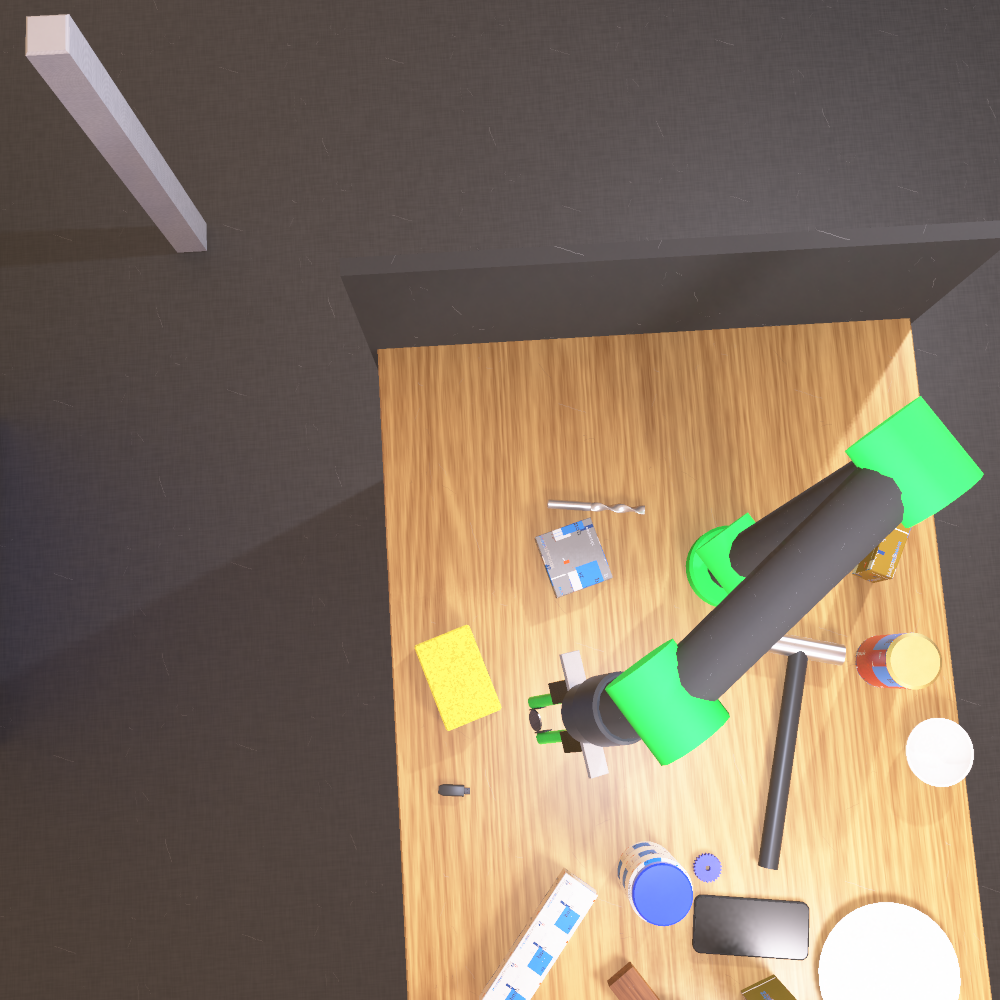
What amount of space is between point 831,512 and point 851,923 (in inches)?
25.68

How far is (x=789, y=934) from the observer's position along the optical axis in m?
1.365

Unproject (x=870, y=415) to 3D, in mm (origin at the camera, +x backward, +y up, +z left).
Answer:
(-1470, 111, -489)

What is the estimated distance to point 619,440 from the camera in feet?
4.805

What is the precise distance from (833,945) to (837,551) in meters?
0.642

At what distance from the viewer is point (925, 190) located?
2.492 m

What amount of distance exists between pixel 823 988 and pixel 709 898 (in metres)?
0.169

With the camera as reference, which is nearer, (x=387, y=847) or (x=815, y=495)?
(x=815, y=495)

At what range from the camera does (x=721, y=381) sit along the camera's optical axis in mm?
1477

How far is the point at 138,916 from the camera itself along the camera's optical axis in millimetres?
2257

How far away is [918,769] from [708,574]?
0.356 m

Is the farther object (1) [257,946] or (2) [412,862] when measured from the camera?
(1) [257,946]

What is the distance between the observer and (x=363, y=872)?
2.271 m

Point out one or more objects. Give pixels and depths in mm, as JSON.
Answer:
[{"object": "jar", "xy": [654, 883], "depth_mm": 1241}, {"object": "sponge", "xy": [457, 677], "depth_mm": 1382}]

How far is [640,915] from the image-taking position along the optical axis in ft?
4.061

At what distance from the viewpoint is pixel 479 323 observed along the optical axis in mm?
1398

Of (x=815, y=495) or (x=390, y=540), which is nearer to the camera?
(x=815, y=495)

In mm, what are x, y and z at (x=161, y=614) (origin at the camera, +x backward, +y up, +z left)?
(-2348, -241, 713)
